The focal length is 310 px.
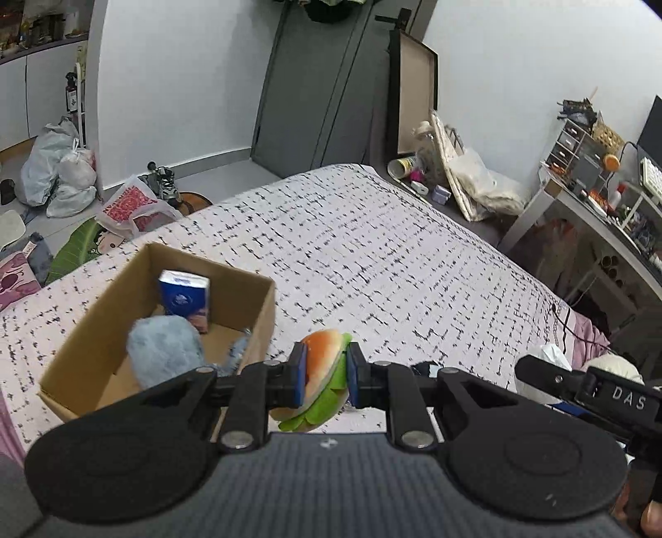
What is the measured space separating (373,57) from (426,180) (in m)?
0.663

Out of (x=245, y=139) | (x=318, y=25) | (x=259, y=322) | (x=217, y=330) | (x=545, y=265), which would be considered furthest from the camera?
(x=245, y=139)

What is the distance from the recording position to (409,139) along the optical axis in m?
0.905

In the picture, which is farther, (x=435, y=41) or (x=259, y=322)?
(x=435, y=41)

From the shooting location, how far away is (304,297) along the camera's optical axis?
41.4 cm

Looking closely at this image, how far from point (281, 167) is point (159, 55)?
923 mm

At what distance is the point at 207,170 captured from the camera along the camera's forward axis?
1510 millimetres

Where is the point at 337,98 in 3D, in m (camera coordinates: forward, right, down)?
(1.255, 0.045, -0.821)

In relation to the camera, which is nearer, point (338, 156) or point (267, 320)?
point (267, 320)

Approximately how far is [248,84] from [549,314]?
5.389ft

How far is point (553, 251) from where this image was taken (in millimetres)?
826

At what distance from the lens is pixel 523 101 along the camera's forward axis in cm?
80.1

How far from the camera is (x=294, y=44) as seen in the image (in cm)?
122.5

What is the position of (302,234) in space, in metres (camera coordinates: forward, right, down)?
(0.514, -0.044, -0.070)

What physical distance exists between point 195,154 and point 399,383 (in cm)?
163.3

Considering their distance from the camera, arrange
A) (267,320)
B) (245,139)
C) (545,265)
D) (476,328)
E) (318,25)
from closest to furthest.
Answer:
(267,320)
(476,328)
(545,265)
(318,25)
(245,139)

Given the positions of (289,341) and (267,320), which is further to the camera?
(289,341)

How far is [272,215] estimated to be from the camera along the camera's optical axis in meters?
0.531

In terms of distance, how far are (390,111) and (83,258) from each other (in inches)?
45.80

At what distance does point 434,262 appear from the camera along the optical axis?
55.5cm

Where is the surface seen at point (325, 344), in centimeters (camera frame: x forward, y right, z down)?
(13.5, -0.1, 3.1)

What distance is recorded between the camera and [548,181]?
0.544 meters

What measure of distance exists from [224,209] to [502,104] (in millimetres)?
1026
